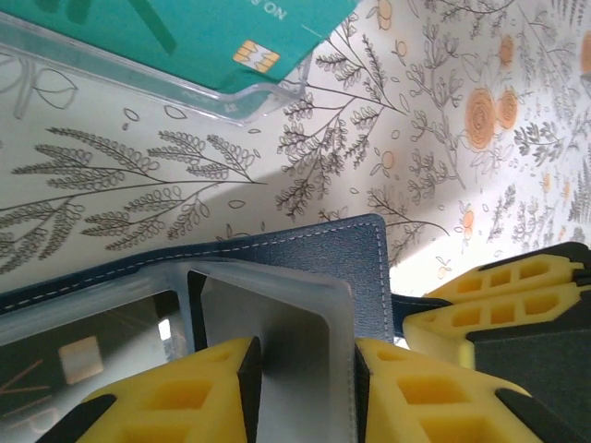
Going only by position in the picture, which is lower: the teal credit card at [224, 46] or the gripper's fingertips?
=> the gripper's fingertips
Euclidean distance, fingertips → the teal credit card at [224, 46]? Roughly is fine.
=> 3 inches
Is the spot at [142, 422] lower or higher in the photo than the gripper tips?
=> lower
